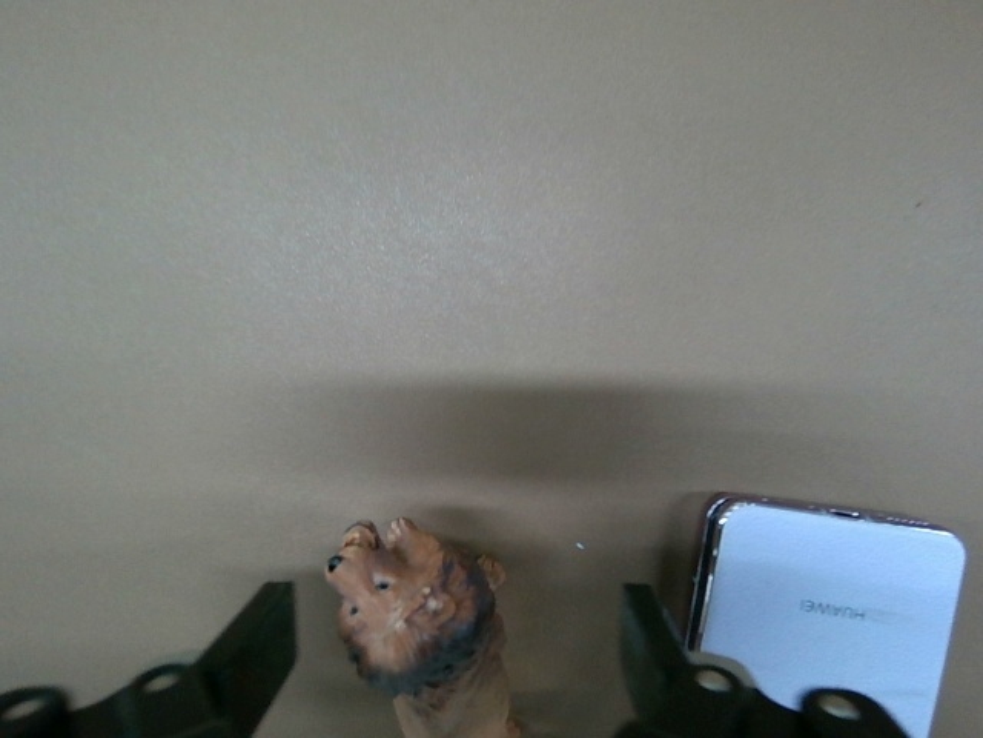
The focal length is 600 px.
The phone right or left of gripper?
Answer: right
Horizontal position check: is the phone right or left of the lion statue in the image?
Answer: right
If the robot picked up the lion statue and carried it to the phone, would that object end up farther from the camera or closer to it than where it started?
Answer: farther
